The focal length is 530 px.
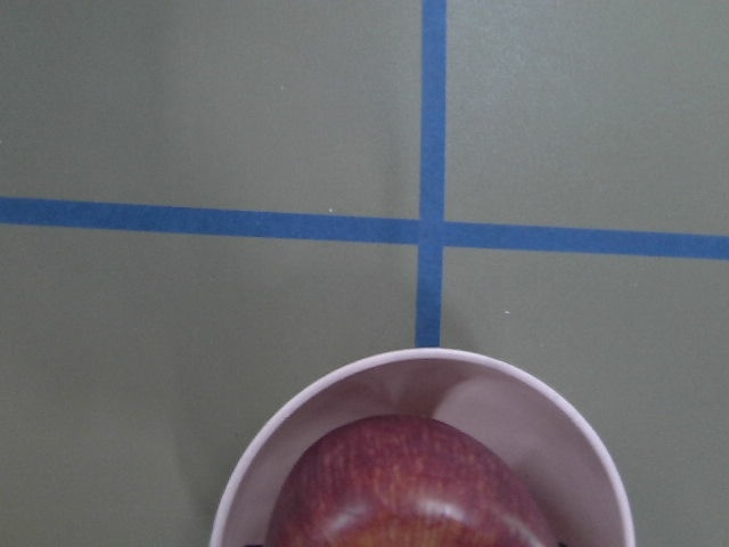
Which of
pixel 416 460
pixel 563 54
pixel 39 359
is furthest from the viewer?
pixel 563 54

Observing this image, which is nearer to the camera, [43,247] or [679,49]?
[43,247]

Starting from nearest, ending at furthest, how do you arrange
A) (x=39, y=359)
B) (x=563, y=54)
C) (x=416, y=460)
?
1. (x=416, y=460)
2. (x=39, y=359)
3. (x=563, y=54)

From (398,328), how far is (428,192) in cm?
5.6

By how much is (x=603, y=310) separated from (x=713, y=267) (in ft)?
0.172

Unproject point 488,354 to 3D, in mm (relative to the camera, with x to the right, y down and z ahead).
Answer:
(49, 32, 211)

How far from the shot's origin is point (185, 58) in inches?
8.08

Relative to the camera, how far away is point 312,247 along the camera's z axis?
0.679 feet

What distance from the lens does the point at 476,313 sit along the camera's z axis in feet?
0.694

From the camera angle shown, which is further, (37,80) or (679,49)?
(679,49)

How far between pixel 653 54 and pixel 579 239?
3.40 inches

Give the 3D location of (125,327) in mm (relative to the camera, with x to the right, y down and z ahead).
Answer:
(-90, 20, 199)

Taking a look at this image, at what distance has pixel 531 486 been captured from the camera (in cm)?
18.6

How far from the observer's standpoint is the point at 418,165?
21.2 cm

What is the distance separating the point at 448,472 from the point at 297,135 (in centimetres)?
13.5

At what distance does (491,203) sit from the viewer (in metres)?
0.214

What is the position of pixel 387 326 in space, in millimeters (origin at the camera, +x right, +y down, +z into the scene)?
(9, 20, 208)

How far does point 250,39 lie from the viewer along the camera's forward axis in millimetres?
208

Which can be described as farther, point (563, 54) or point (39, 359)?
point (563, 54)

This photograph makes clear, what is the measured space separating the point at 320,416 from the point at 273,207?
0.268 feet

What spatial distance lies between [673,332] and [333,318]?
0.141 m

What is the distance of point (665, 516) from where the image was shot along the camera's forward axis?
0.216 metres

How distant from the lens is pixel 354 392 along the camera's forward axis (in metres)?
0.180
